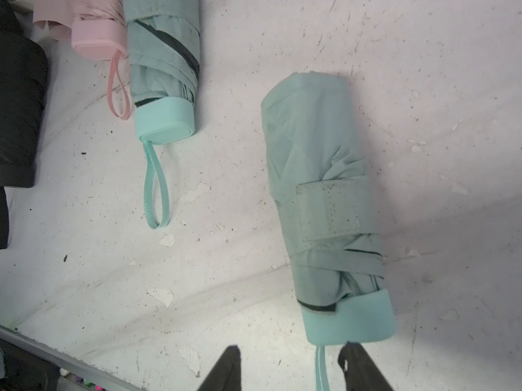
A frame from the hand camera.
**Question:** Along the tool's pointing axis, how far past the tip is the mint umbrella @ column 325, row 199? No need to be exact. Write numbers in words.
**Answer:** Seventy-four millimetres

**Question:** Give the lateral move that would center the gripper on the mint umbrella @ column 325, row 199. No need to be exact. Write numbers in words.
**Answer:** Nineteen millimetres right

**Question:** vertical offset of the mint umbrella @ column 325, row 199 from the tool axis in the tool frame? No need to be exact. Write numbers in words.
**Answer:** Thirty-one millimetres up

